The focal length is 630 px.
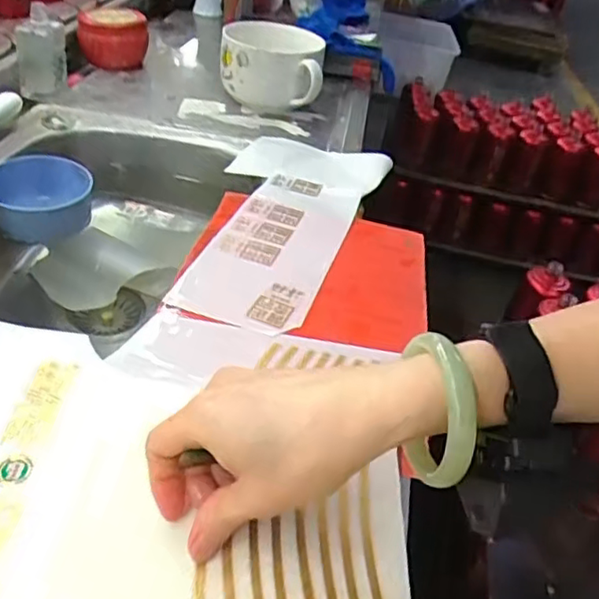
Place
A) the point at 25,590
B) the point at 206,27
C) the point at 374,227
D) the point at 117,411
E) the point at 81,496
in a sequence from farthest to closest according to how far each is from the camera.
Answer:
the point at 206,27 → the point at 374,227 → the point at 117,411 → the point at 81,496 → the point at 25,590

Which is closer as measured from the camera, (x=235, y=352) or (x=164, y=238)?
(x=235, y=352)

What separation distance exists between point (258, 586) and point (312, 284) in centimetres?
28.2

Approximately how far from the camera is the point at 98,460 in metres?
0.38

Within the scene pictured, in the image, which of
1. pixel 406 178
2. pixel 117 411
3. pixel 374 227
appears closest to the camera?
pixel 117 411

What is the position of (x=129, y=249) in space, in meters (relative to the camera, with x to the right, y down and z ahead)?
(-0.194, -0.056, 0.711)

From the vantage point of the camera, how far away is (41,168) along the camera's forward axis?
69.2 cm

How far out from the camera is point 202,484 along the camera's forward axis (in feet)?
1.14

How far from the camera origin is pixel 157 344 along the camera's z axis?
0.46 metres

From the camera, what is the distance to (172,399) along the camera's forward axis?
16.86 inches

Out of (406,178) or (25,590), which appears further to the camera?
(406,178)

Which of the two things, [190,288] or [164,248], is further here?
[164,248]

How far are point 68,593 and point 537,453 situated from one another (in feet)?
0.79

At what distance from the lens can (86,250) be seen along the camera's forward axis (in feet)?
2.27

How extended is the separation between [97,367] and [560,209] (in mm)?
1713

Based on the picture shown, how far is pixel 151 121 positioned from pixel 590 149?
142.7cm

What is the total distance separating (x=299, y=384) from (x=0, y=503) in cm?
18.3

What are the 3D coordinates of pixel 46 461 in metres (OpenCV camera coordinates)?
(-0.149, 0.095, 0.369)

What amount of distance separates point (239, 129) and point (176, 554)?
0.61m

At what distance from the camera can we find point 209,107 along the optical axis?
34.05 inches

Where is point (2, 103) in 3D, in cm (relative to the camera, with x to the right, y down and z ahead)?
(-33.2, -21.9, 69.4)

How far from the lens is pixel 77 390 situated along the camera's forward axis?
16.21 inches

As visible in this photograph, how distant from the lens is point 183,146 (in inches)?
30.64
